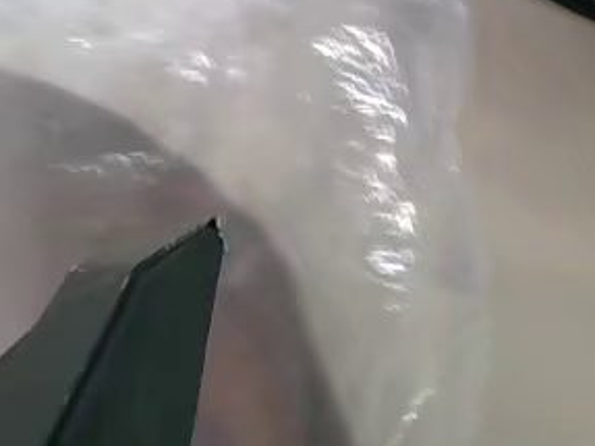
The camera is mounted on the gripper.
Q1. Could you estimate how far pixel (x=115, y=316) is from the camera? A rough figure will do.
A1. around 7 cm

Q2. What's the z-distance of pixel (x=293, y=395) from the camera? A rough figure will do.
A2. around 19 cm

Q3. farther from camera: pixel (x=299, y=337) than pixel (x=206, y=314)? True or false?
A3. true

